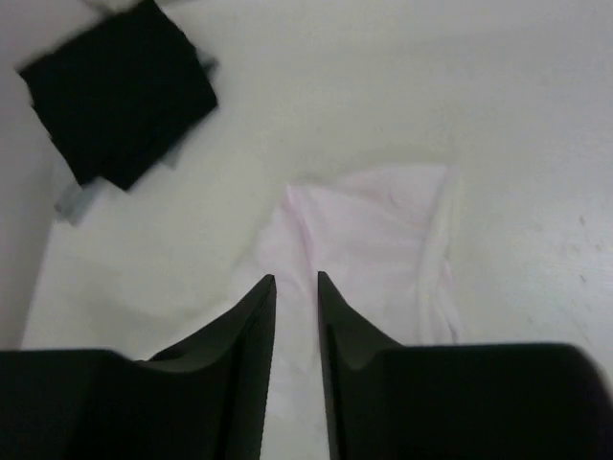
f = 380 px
[INFO] which farther the spot at pixel (124, 114) or the spot at pixel (596, 141): The spot at pixel (124, 114)
[INFO] distance from camera to the spot at pixel (230, 177): 0.423 m
[INFO] depth to the spot at pixel (59, 299): 0.555 m
[INFO] farther-by the spot at pixel (250, 159) vs the spot at pixel (320, 401): 0.092 m
